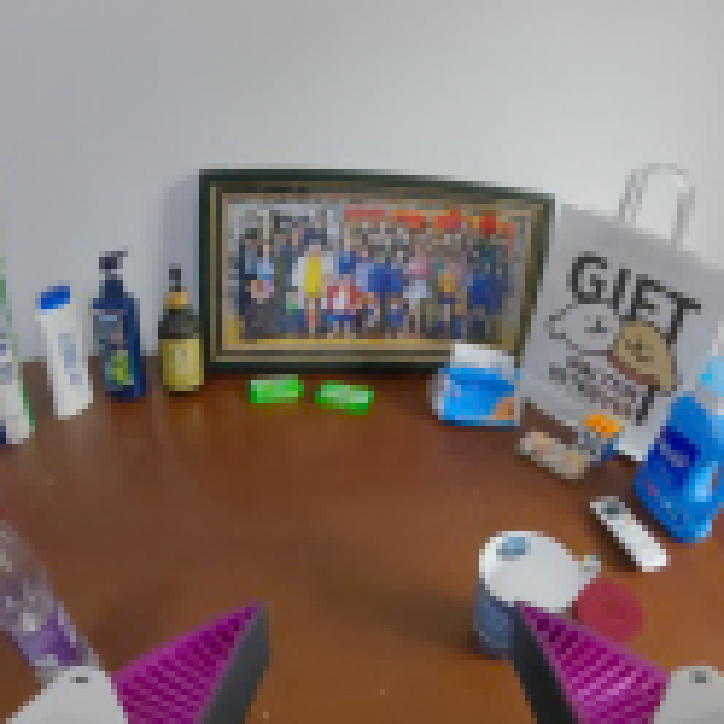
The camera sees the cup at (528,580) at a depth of 16.1 in.
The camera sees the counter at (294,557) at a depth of 20.6 in.
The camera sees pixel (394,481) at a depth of 25.6 in.
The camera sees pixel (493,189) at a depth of 32.2 in.
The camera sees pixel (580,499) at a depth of 25.1 in.
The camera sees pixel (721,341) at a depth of 41.8 in.
